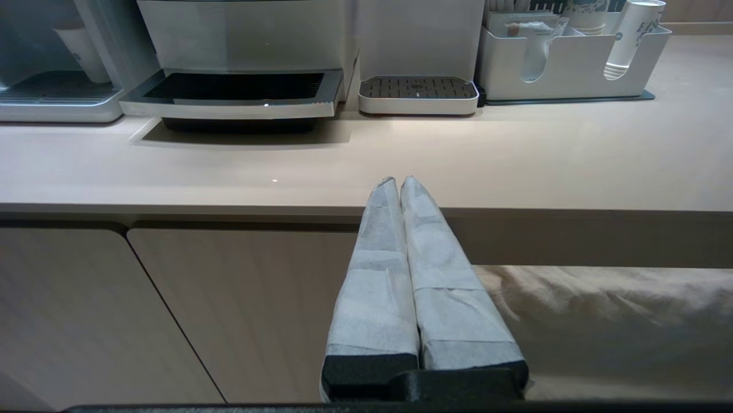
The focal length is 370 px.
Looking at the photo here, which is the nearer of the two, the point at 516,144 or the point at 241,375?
the point at 516,144

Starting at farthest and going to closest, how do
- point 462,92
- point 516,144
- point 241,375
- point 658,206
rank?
point 241,375
point 462,92
point 516,144
point 658,206

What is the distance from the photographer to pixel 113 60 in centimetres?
57.6

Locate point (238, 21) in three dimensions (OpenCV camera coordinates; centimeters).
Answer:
(-18.8, -28.0, 54.3)

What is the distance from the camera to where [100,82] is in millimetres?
627

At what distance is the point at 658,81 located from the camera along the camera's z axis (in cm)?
69.7

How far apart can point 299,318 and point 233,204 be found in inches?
8.70

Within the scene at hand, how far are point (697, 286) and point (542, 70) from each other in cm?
52.3

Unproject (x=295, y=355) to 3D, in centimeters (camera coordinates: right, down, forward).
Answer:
(-12.2, 24.3, 64.1)

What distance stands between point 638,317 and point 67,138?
1.034 m

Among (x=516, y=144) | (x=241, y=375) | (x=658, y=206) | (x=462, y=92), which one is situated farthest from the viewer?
(x=241, y=375)

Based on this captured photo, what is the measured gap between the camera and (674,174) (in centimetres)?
46.5

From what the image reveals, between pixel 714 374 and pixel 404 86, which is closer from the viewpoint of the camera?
pixel 404 86

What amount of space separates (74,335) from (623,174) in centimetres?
87.4

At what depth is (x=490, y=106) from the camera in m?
0.618

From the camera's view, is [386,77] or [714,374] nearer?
[386,77]

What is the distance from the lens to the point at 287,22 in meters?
0.544

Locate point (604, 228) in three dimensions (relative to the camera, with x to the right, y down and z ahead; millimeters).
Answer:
(276, 17, 433)

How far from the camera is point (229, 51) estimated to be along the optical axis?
572 mm

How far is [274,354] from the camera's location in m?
0.644

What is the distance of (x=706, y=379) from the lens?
0.738 m

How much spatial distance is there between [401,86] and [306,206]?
0.304m

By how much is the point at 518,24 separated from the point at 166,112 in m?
0.529
